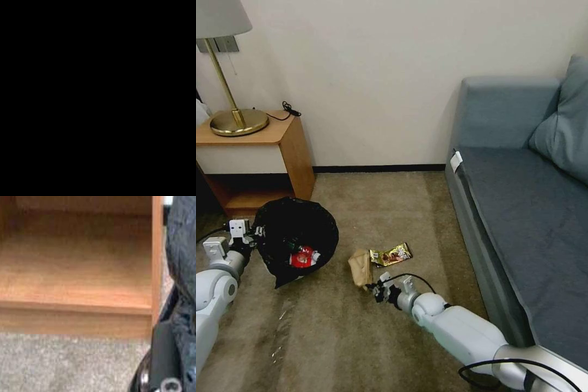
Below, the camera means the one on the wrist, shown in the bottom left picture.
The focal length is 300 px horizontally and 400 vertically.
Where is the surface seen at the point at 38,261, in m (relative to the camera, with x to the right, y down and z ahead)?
(-0.118, -0.050, 0.692)

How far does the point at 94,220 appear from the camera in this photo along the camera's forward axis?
78.9 cm

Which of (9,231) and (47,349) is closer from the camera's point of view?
(47,349)

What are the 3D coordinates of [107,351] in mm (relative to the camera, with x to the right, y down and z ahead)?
(20, 85, 605)

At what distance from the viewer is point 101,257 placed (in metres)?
0.68

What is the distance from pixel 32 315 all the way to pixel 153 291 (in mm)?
239

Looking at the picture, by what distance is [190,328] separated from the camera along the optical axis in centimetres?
10.7

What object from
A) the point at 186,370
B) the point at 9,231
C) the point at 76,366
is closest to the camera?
the point at 186,370

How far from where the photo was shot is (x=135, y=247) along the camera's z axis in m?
0.70

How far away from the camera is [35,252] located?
71.5 cm

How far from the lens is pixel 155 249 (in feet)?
1.67

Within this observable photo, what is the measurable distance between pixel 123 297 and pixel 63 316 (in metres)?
0.12

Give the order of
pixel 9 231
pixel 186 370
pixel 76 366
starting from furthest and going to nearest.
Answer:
pixel 9 231 → pixel 76 366 → pixel 186 370

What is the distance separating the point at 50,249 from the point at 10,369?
21.7 centimetres

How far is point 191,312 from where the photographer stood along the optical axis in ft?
0.36

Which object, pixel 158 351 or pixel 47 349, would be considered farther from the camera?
pixel 47 349

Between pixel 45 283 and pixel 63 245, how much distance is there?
4.40 inches

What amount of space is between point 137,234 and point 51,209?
239mm

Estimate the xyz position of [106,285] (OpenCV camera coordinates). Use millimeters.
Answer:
(19, -13, 616)

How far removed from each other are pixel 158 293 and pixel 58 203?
1.278 ft

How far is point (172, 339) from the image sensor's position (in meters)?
0.12

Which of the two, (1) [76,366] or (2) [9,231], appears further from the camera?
(2) [9,231]

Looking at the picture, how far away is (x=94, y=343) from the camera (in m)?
0.62
